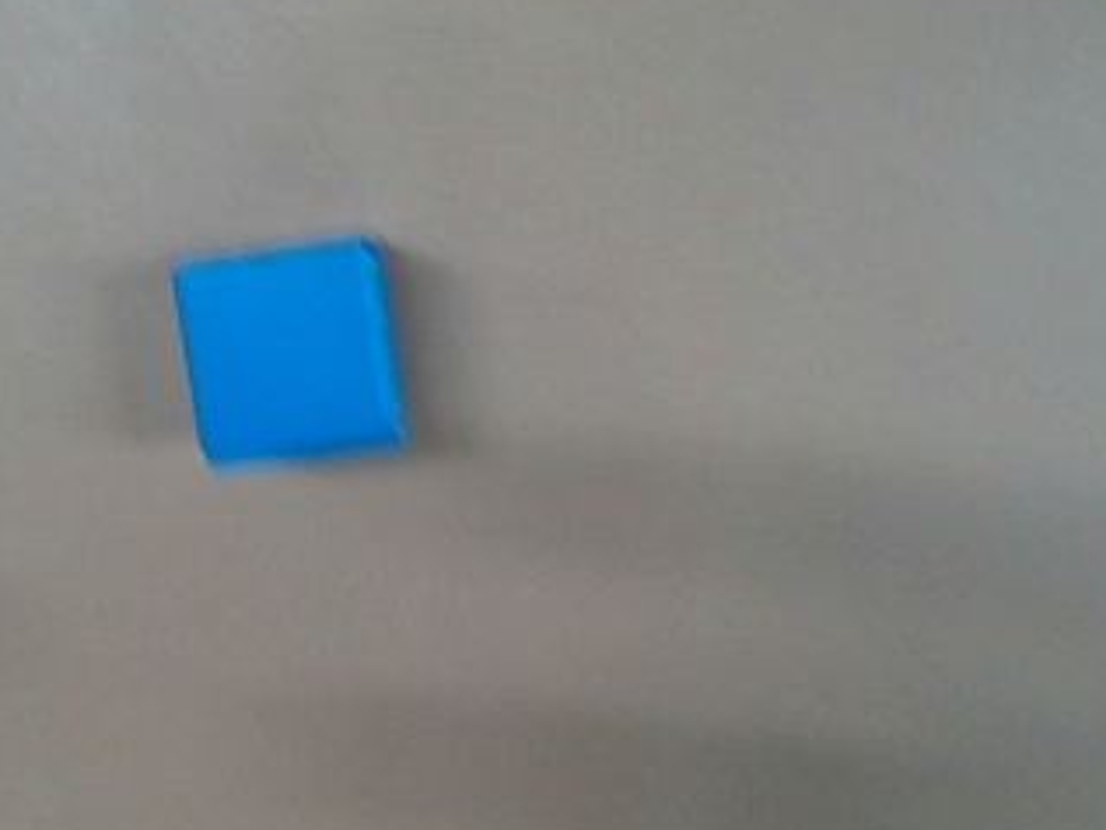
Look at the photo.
> To grasp the blue block, what opening width is needed? Roughly is fine. Reply in plain English.
48 millimetres, roughly.
> Estimate the camera's range to the blue block. Roughly is fine. Reply in plain English.
Depth: 321 millimetres.
